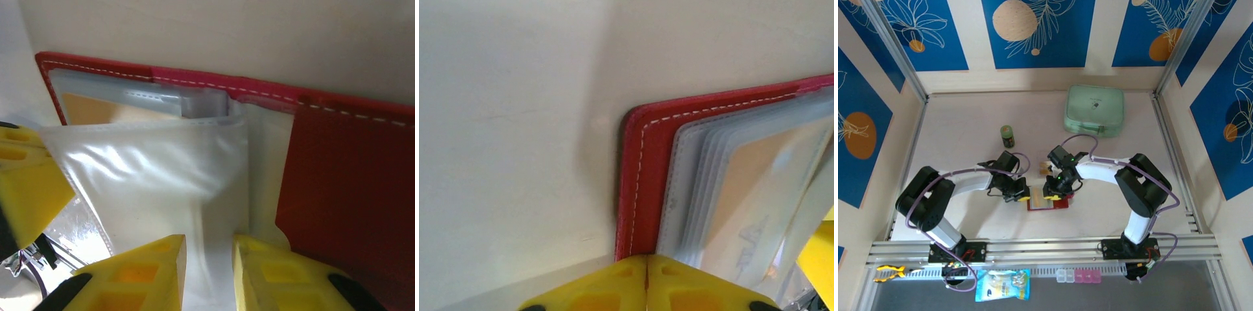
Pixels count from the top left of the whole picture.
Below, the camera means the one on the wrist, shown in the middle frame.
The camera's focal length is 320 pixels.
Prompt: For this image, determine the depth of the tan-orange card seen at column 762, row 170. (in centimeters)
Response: approximately 8.9 centimeters

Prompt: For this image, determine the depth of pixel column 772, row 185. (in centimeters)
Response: approximately 9.8 centimeters

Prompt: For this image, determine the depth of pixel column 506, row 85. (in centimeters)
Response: approximately 5.1 centimeters

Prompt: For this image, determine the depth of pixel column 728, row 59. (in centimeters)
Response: approximately 7.4 centimeters

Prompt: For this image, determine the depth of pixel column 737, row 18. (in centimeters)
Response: approximately 6.9 centimeters

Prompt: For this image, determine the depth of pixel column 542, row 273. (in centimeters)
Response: approximately 7.8 centimeters

